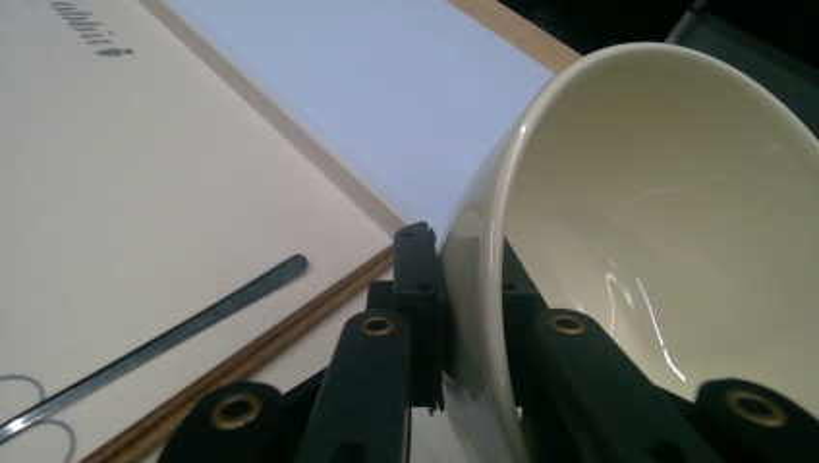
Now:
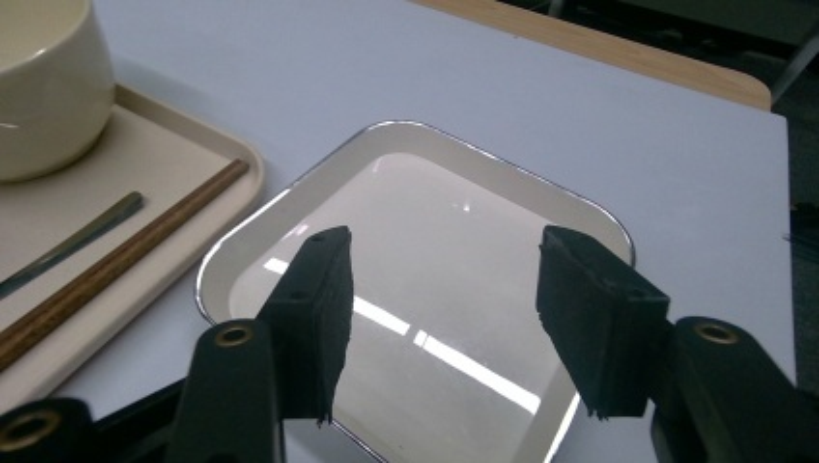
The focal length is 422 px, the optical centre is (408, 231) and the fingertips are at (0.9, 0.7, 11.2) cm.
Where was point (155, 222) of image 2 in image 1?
[318, 299]
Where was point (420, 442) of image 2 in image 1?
out of view
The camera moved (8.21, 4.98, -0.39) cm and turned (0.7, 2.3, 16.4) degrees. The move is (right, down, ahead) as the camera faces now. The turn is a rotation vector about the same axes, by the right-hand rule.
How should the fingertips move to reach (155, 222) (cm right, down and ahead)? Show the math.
In image 1: (318, 299)
Lens distortion: small
Without the rotation = (318, 299) rotated by (-0.7, -2.3, -16.4) degrees = (324, 330)
Disparity in x = 324 − 155 = 169 px
Pixels from centre = 324 − 408 = -84 px
Depth = (focal length × move right − pixels from centre × move ahead) / disparity = (422 × 8.21 − (-84) × (-0.39)) / 169 = (3464.62 − 32.76) / 169 = 3431.86 / 169 = 20.3 cm
Right of the camera = (x − centre x) × depth / focal length = (155 − 408) × 20.3 / 422 = -12.2 cm
Down from the camera = (y − centre y) × depth / focal length = (222 − 231) × 20.3 / 422 = -0.4 cm
From the fingertips = (right, down, depth) − fingertips = (-12.2, -0.4, 20.3) − (0.9, 0.7, 11.2) = (-13.1, -1.1, 9.1) cm
Between the fingers? no
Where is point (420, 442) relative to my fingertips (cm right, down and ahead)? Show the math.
In image 1: out of view, so can't triangulate
Estimated depth ≈ 15.2 cm
Right of the camera = (x − centre x) × depth / focal length = (420 − 408) × 15.2 / 422 = 0.4 cm
Down from the camera = (y − centre y) × depth / focal length = (442 − 231) × 15.2 / 422 = 7.6 cm
From the fingertips = (right, down, depth) − fingertips = (0.4, 7.6, 15.2) − (0.9, 0.7, 11.2) = (-0.5, 6.9, 4.0) cm
Between the fingers? no
